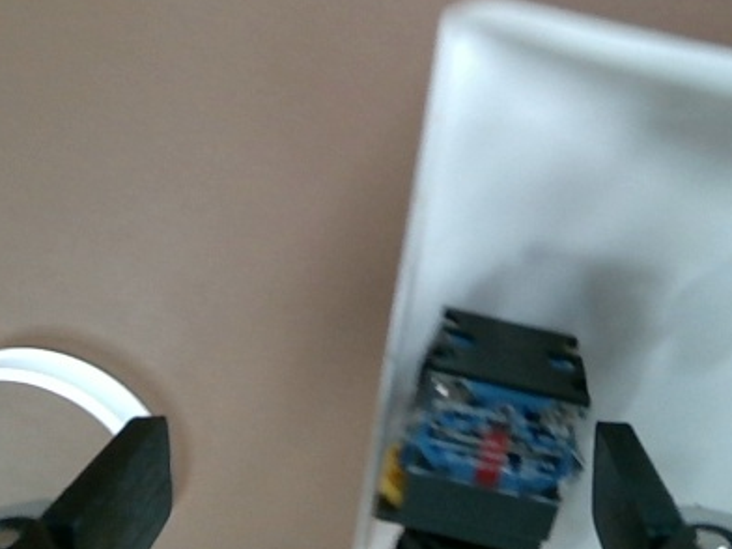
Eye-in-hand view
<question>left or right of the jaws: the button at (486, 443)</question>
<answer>right</answer>
